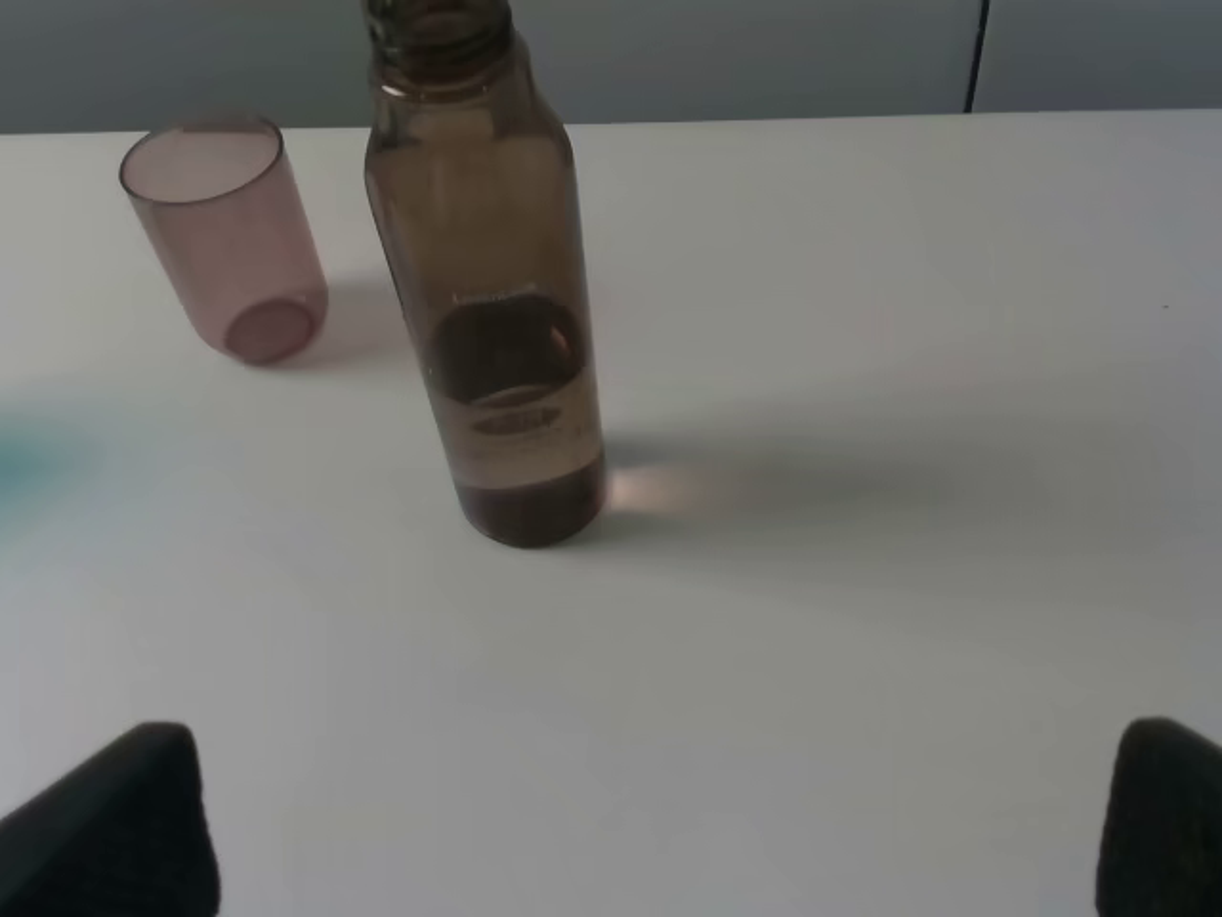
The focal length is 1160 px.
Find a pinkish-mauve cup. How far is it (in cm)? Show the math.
Position in the image: (226, 237)
Opposite edges: (191, 125), (263, 366)
Apparent size = sqrt((263 - 191)^2 + (366 - 125)^2) = 252 px
Real size ≈ 11.7 cm
Distance = focal length * real size / apparent size = 1160 * 11.7 / 252 = 53.9 cm
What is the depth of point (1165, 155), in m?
0.65
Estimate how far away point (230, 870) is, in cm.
40.7
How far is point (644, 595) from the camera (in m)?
0.47
